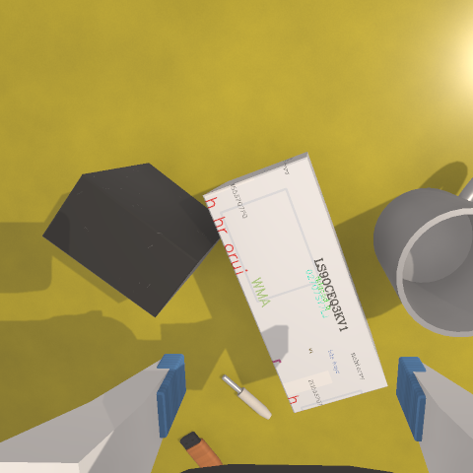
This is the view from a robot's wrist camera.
Distance from the fingertips to the box at (135, 233): 11 centimeters.
Compared with the jaws, the mug is off to the right.
To line the gripper up with the plug at (248, 398), it should move 3 centimeters to the left and 11 centimeters down.
Seen from the wrist camera, the spot at pixel (384, 353) is offset from the fingertips by 7 centimeters to the right.
Straight-line range from the fingertips to the box at (297, 283): 8 centimeters.
